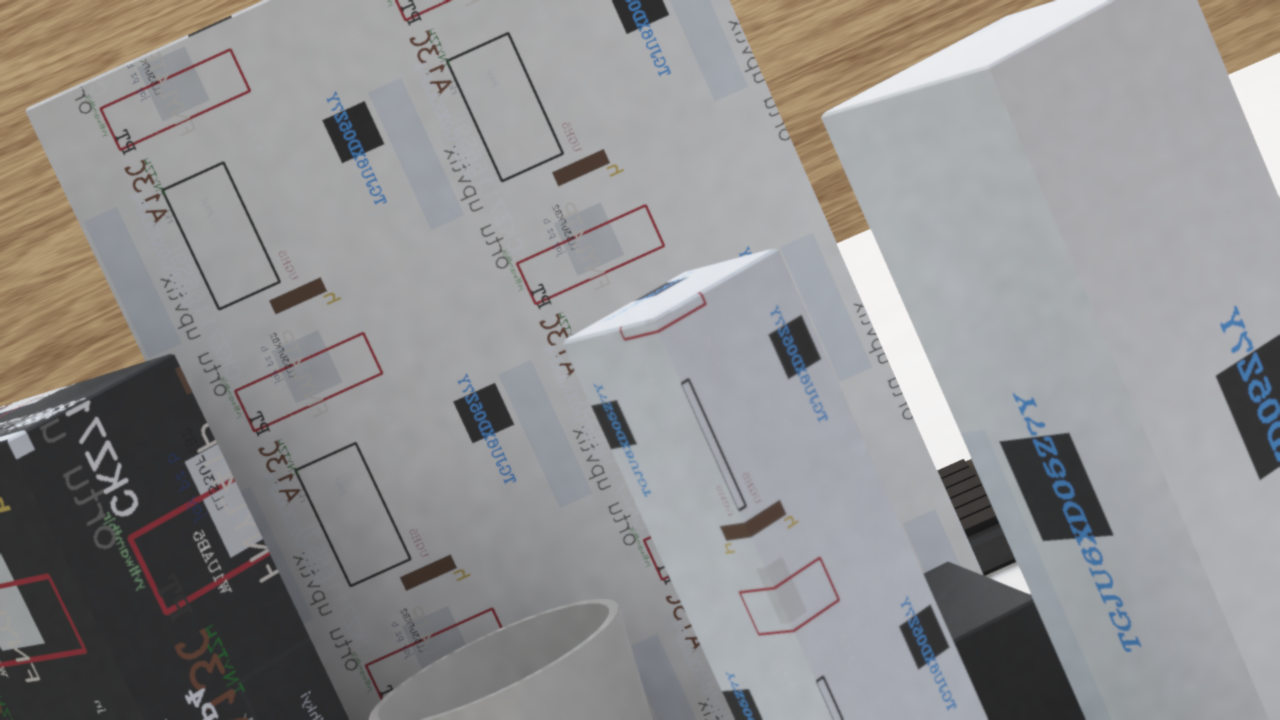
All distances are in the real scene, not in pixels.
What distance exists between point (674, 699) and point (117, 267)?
22.1 cm

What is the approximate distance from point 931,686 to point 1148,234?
0.412ft

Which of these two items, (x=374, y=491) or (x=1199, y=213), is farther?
(x=374, y=491)

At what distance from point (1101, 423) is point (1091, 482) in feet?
0.07

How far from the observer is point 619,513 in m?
0.97

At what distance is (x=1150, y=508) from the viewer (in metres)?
0.78

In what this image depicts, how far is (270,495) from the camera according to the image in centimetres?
96.7

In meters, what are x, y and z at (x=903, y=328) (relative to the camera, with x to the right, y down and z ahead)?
(0.142, -0.017, 1.670)

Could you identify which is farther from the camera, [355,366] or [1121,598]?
[355,366]

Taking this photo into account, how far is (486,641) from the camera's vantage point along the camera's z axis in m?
0.96

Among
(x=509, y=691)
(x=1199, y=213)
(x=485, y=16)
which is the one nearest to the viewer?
(x=1199, y=213)

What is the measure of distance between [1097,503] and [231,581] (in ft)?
0.87

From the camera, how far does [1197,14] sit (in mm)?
789

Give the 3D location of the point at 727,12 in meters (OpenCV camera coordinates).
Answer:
(0.027, -0.107, 0.952)

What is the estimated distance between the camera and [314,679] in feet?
3.02

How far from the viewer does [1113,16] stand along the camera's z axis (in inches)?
30.49

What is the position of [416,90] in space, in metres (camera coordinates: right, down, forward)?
(-0.069, -0.083, 0.951)

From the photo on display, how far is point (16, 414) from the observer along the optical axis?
939mm

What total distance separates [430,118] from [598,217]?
0.06 m

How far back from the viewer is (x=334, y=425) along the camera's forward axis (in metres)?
0.96

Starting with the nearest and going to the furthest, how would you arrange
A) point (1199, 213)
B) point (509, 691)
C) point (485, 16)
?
point (1199, 213) → point (509, 691) → point (485, 16)

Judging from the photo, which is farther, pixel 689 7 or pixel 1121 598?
pixel 689 7

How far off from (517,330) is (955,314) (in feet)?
0.65
